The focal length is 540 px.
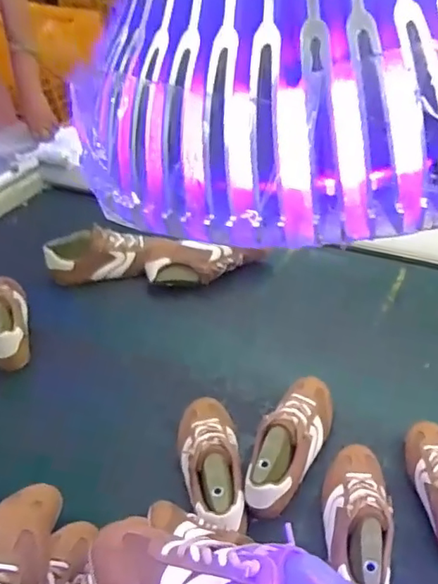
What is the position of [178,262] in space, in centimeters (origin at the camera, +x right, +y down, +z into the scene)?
(-7.4, -4.8, 120.0)

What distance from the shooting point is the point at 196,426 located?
0.83 metres

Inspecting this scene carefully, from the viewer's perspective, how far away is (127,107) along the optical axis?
0.412 ft

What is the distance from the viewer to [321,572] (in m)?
0.31

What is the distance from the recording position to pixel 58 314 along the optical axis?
3.922ft

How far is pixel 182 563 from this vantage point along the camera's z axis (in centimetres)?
35.4

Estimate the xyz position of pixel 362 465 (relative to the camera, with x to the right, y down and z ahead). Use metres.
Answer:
(0.212, 0.256, 0.742)

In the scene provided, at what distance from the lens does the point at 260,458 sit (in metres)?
0.72

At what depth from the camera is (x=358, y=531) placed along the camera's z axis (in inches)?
24.11

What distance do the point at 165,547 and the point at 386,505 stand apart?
394 millimetres

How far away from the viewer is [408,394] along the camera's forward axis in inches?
34.16

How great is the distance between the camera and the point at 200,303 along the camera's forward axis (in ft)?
3.95

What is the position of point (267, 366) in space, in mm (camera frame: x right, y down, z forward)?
(93, 142, 986)
